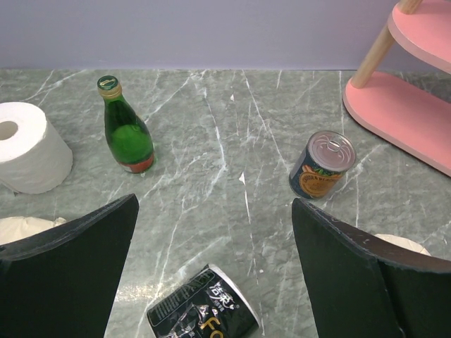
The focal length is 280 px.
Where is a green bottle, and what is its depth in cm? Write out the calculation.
Pixel: (129, 140)
Opposite edges: (105, 133), (138, 116)
Span in the image = √((138 - 105)² + (133 - 116)²) = 37 px
True span ≈ 5.4 cm
Distance = focal length × true span / span in the image = 280 × 5.4 / 37 = 40.9 cm
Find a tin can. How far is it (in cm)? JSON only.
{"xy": [328, 156], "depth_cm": 40.8}
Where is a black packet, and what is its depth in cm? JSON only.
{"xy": [207, 308], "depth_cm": 30.4}
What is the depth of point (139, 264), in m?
0.41
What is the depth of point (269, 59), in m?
0.64
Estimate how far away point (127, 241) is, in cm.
13.8
